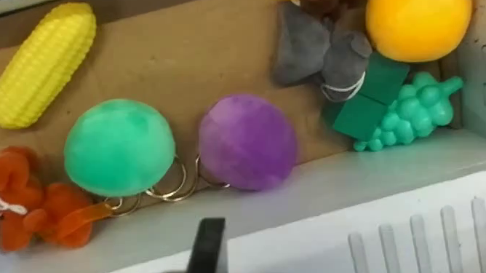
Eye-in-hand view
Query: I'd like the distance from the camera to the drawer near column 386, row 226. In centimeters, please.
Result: ~31.0 cm.
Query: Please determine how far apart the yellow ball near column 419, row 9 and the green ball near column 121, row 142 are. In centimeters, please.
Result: ~19.2 cm.
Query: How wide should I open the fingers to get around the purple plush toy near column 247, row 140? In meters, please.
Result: ~0.065 m.
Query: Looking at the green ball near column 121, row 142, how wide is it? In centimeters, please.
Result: ~6.6 cm.
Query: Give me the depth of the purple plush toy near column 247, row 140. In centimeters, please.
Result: ~34.6 cm.
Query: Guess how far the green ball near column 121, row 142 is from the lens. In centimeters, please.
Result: ~32.2 cm.
